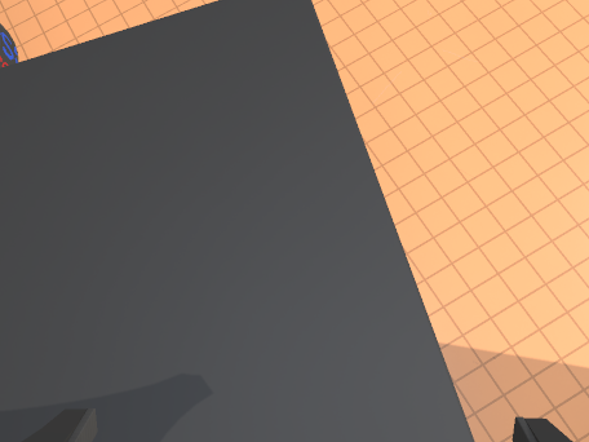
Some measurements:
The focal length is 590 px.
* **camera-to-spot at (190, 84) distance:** 19.5 cm
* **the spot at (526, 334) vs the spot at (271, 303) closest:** the spot at (271, 303)
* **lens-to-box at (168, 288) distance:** 17.2 cm
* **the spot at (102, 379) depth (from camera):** 16.5 cm
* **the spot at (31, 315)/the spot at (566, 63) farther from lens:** the spot at (566, 63)
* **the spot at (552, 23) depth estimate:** 26.0 cm
